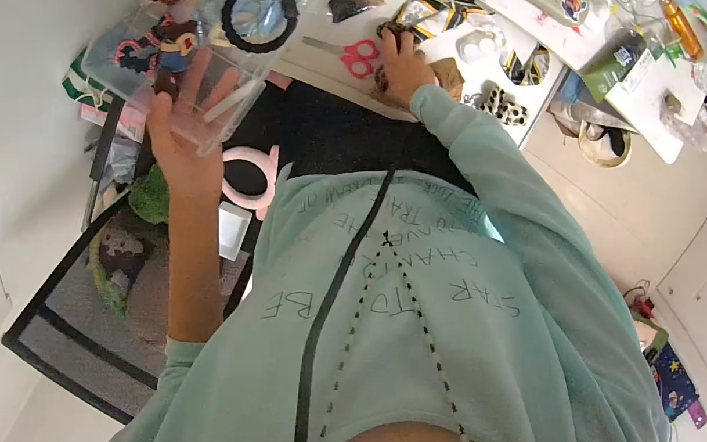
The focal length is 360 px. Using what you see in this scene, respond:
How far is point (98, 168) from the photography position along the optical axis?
64.2cm

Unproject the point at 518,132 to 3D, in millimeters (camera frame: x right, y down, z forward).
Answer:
(277, -148, 538)

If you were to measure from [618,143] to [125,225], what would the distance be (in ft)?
5.67

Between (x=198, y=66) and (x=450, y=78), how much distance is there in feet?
1.25

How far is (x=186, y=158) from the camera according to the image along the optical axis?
268 millimetres

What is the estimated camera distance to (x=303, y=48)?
0.51m

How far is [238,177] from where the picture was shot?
0.83 m

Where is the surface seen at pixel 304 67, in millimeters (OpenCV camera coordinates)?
(-72, -238, 510)

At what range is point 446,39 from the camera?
1.602 feet

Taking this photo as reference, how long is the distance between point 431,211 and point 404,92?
18.1cm

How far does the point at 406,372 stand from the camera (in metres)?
0.19

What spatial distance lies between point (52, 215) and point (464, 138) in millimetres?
1238

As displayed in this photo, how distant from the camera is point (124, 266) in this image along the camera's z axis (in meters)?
1.18

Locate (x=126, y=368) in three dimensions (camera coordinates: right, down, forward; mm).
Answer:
(-467, 307, 585)

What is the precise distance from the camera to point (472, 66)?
507mm

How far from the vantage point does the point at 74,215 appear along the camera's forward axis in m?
0.93
